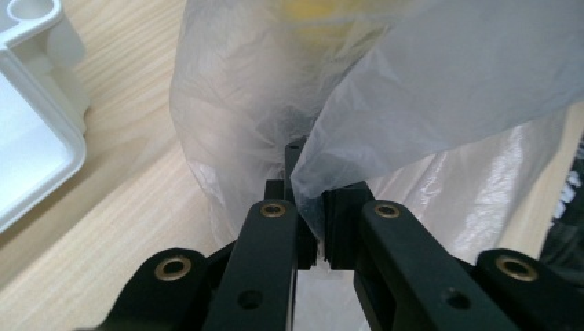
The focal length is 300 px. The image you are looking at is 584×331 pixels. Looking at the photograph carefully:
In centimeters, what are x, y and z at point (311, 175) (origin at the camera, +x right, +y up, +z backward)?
(0.6, -0.3, -9.0)

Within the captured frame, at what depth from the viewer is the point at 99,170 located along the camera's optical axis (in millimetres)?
176

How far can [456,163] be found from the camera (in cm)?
19.5

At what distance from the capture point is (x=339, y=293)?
0.522 ft

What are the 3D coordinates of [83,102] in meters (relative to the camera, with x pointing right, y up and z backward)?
(-0.128, 0.038, -0.183)

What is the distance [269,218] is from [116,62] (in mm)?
203

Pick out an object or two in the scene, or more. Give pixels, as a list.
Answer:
- film (358, 138)

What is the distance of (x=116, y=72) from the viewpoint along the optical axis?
20.9 centimetres

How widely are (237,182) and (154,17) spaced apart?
0.173m

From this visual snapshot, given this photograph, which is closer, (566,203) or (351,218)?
(351,218)

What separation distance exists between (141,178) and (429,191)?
0.175 m

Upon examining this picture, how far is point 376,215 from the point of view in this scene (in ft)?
0.240

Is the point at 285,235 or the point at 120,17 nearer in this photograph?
the point at 285,235

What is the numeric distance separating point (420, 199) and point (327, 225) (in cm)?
11.8

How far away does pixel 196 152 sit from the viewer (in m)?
0.177

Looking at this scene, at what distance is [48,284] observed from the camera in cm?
14.7

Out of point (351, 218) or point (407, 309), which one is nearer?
point (407, 309)

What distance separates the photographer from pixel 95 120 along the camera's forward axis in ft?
0.622
